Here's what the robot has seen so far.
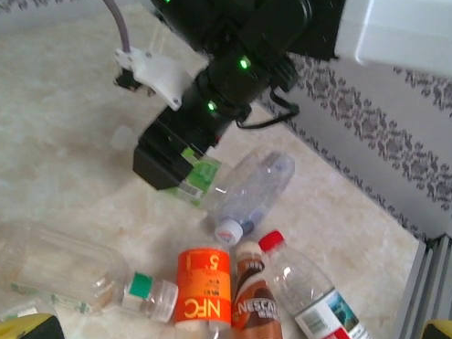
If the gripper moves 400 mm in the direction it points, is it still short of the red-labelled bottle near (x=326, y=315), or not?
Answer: No
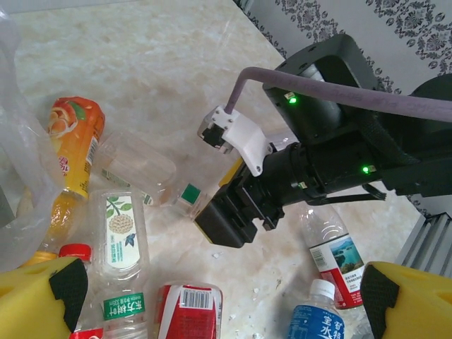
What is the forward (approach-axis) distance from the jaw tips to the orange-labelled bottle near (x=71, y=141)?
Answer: 225 mm.
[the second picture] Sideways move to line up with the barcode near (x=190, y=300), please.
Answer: My estimate is 33 mm to the left.
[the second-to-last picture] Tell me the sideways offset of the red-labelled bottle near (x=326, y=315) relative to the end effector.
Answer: Roughly 98 mm to the right.
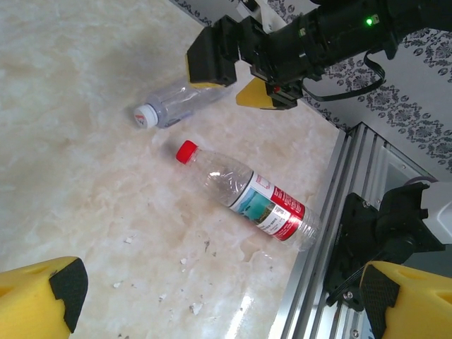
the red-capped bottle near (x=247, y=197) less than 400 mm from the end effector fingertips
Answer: Yes
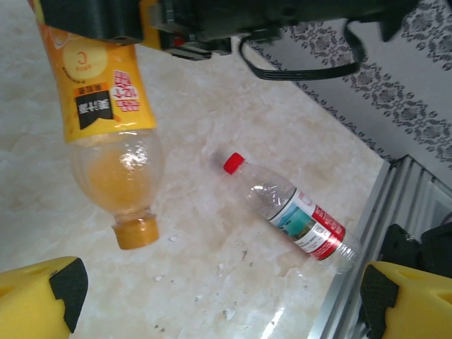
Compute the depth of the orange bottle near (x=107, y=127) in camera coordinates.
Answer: I'd say 169 mm.
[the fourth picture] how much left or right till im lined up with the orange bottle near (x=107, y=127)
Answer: It comes to 71 mm to the left.
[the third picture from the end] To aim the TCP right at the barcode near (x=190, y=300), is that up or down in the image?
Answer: I'd say down.
